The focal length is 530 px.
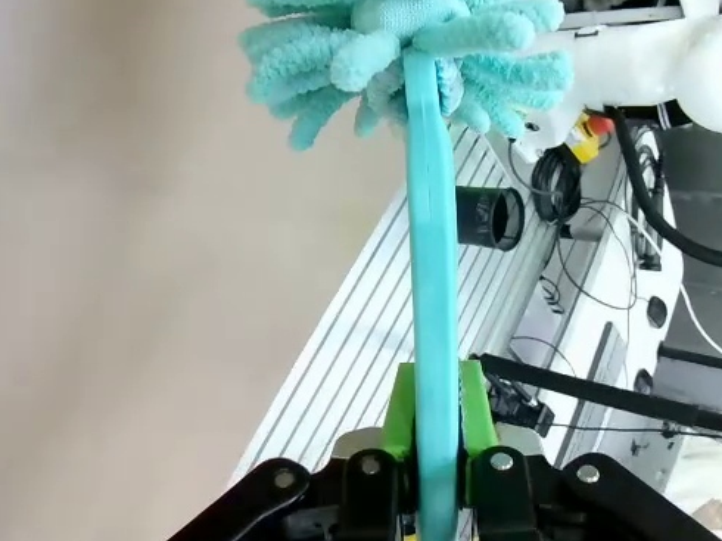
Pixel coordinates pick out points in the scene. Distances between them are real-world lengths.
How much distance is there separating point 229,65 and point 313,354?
361 millimetres

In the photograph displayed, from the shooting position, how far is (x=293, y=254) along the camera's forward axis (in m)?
0.390

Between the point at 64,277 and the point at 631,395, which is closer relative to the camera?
the point at 64,277

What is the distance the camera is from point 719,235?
253.7cm

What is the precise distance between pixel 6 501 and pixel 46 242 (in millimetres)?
165

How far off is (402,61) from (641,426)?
41.56 inches

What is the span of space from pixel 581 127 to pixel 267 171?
0.666 meters

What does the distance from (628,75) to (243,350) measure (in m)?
0.562

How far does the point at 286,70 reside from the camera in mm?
121

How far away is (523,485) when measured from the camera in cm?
9.5

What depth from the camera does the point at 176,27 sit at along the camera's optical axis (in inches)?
11.68

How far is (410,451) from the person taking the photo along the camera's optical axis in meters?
0.113

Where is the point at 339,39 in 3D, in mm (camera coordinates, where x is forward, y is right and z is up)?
(116, -5, 54)

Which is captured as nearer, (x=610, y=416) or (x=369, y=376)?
(x=369, y=376)

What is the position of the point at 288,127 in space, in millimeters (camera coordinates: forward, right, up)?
(367, -52, 101)

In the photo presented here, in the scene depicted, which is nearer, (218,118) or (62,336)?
(62,336)

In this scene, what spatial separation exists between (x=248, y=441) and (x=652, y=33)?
0.648 metres

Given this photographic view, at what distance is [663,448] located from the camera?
35.09 inches

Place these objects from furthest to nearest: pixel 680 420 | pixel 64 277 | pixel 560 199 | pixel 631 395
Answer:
pixel 560 199
pixel 631 395
pixel 680 420
pixel 64 277

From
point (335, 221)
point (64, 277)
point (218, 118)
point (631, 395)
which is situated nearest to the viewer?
point (64, 277)

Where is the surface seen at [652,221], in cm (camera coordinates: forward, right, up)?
(57.1, 34.7, 5.6)

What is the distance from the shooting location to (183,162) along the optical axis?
319 mm

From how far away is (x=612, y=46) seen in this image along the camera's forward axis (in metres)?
0.592
